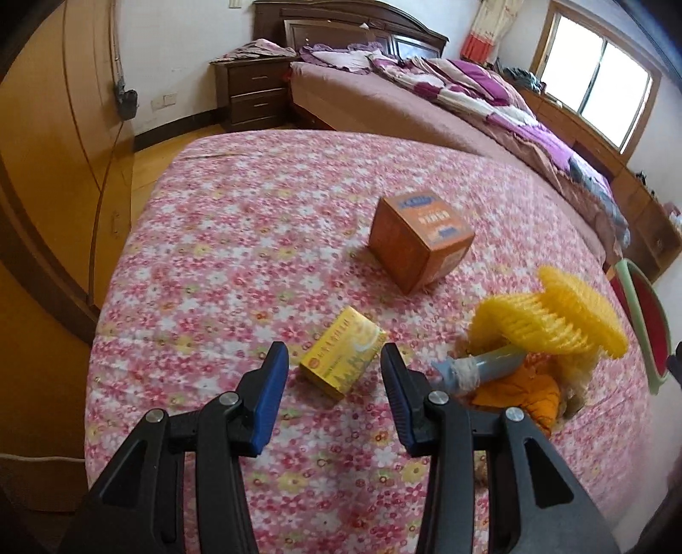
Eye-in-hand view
The orange carton near column 420, row 239 appears at a camera distance of 13.6 centimeters.
The direct distance between the small yellow box near column 342, row 353 and the flowered pink cover near column 255, row 255 works out to 9.1 centimeters.
In this image, the depth of the grey-blue tube near column 481, row 368 is roughly 11.7 centimeters.
Looking through the camera, the orange wrapper near column 520, row 396 is about 11.4 centimeters away.
Seen from the camera, the flowered pink cover near column 255, row 255 lies at a depth of 16.9 centimeters.
The estimated depth of the small yellow box near column 342, row 353 from the camera is 12.0 centimeters.
The depth of pixel column 320, row 221 is 19.5 centimeters.
Seen from the camera, of pixel column 318, row 308 and pixel column 294, row 473 the further one is pixel column 318, row 308.
